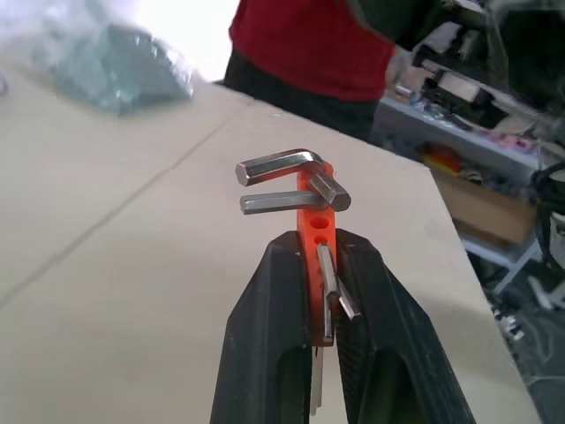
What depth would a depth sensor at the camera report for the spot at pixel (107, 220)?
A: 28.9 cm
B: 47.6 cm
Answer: A: 28.9 cm
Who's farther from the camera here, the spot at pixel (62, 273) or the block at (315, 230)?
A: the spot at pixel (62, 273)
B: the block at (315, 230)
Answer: A: the spot at pixel (62, 273)
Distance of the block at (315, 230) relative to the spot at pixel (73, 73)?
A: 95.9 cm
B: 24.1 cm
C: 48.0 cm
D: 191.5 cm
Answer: C: 48.0 cm
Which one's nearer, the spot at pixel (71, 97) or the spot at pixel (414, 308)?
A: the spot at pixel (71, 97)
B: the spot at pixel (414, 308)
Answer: B: the spot at pixel (414, 308)
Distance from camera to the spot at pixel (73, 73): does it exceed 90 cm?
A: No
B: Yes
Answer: A: No
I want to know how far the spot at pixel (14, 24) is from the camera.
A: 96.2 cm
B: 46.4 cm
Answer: B: 46.4 cm
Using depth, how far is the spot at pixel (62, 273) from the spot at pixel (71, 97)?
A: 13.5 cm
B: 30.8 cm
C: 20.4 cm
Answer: B: 30.8 cm
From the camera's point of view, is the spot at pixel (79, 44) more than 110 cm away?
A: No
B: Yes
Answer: A: No
